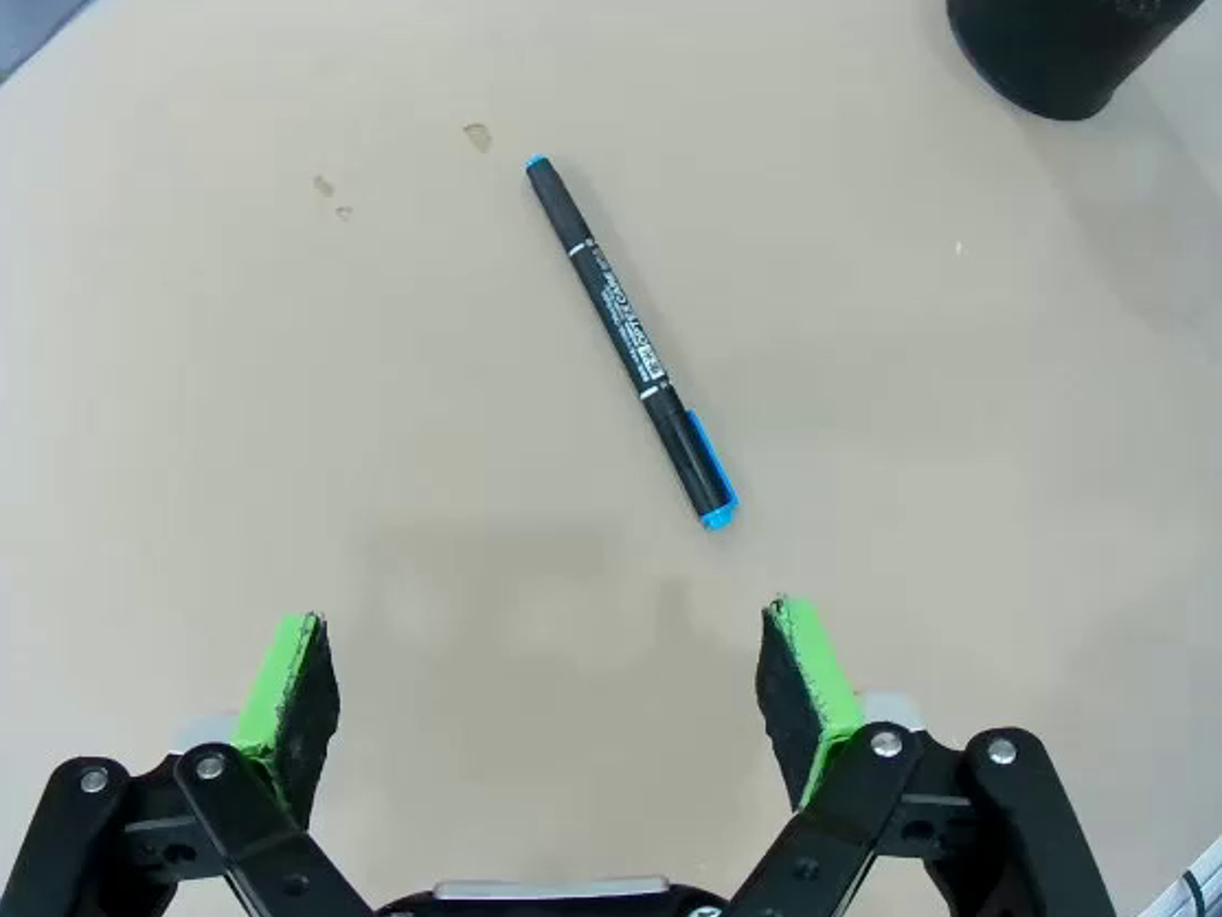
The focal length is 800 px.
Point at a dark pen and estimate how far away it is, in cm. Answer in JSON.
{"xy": [628, 338], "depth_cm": 24.2}
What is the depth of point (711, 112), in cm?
25.5
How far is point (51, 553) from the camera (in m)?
0.274
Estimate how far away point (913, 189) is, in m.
0.242
